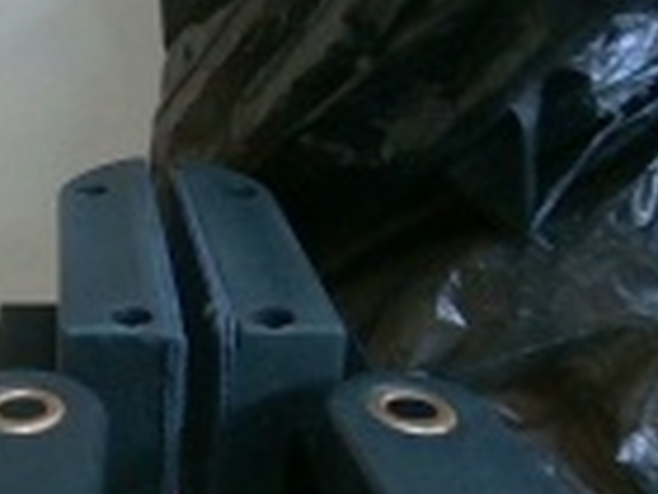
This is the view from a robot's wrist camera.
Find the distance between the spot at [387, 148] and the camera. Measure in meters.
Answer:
0.103 meters
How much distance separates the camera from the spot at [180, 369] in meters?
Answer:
0.079 meters
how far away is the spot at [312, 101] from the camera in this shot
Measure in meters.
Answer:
0.102 meters
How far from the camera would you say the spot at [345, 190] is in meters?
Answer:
0.107 meters
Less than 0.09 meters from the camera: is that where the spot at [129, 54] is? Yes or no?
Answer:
no
